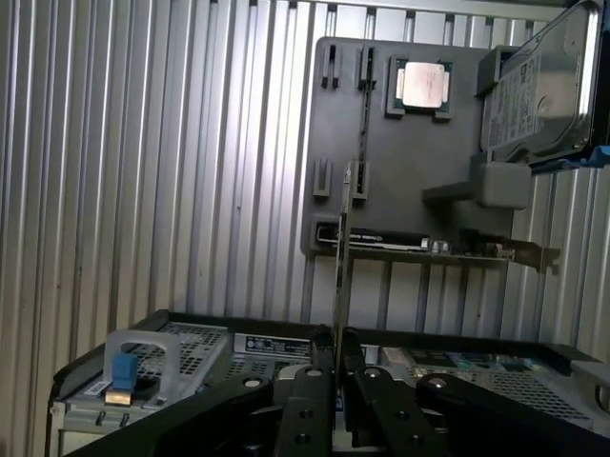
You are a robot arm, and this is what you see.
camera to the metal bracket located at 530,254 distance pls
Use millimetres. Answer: It's about 269 millimetres away.
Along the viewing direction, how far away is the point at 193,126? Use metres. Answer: Somewhere near 0.378 metres.
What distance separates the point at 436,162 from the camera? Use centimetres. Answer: The depth is 36.7 centimetres.
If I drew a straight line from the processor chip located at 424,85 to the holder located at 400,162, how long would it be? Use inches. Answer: It comes to 2.9 inches.
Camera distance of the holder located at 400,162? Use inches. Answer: About 14.4 inches.
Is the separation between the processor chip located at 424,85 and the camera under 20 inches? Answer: yes
